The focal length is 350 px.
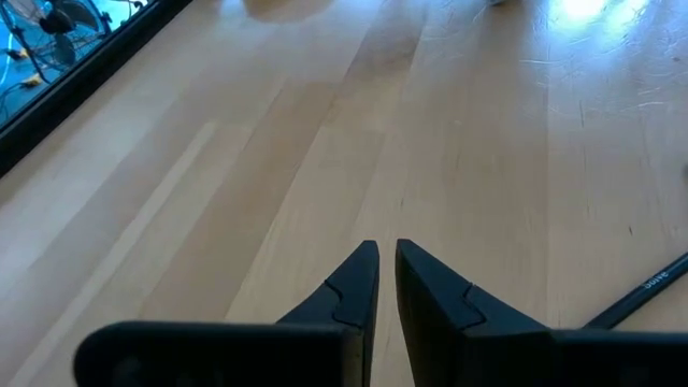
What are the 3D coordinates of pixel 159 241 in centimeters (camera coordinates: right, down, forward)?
(-11.2, 2.6, 20.6)

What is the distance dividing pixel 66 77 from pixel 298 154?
0.855 ft

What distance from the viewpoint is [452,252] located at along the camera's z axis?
169mm

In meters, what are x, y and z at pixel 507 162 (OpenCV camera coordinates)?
(0.090, -0.019, 0.194)

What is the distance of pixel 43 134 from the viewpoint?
29.7 cm

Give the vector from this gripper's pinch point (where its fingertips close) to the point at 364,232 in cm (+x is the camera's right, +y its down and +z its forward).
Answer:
(-0.1, 0.0, 7.5)

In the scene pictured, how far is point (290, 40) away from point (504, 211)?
0.25 m

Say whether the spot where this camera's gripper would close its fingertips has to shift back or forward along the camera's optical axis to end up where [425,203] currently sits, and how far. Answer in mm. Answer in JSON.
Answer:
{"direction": "forward", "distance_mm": 78}

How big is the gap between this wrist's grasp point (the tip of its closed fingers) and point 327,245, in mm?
77

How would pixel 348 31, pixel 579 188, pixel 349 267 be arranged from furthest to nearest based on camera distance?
1. pixel 348 31
2. pixel 579 188
3. pixel 349 267

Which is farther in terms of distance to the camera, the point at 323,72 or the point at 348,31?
the point at 348,31

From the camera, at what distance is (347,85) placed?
264 millimetres

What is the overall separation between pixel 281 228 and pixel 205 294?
0.05m

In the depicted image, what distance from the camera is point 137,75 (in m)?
0.33

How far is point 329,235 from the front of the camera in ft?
0.61

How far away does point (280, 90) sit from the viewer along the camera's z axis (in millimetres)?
276

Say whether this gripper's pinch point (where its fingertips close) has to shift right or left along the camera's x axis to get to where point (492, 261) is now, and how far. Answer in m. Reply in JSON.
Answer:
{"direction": "right", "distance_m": 0.058}

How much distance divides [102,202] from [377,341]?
0.681 feet

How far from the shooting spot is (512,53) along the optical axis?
253mm

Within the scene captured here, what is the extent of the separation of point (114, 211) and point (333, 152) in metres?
0.15

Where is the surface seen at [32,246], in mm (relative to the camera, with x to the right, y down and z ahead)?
(-203, 32, 222)

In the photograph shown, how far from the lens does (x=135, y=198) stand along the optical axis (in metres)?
0.23

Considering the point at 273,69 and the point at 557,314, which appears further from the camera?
the point at 273,69

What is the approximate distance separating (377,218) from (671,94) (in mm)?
189

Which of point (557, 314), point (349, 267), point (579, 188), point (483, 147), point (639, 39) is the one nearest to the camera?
point (349, 267)

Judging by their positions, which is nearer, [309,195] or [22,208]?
[309,195]

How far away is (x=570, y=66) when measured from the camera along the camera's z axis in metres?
0.23
